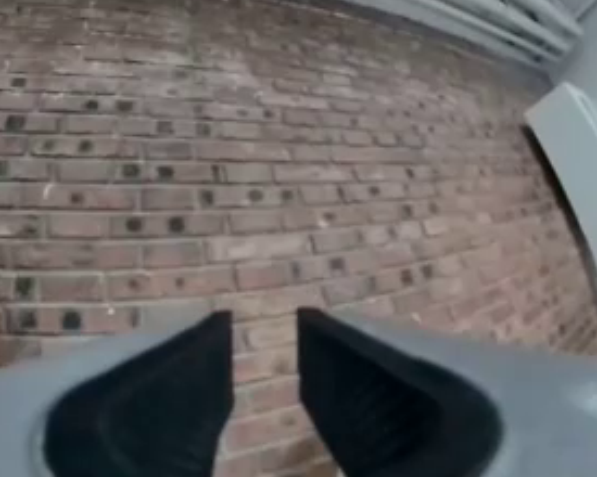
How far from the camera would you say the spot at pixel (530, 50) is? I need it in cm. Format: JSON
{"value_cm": 194.8}
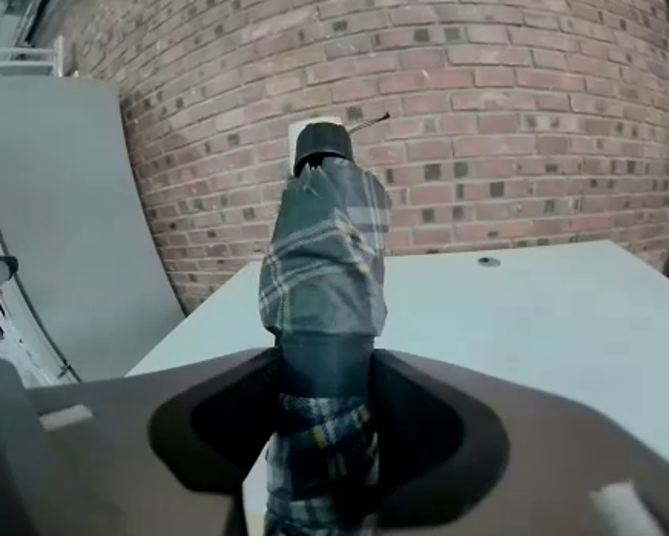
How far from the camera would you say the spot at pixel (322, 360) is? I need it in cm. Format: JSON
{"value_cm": 9.9}
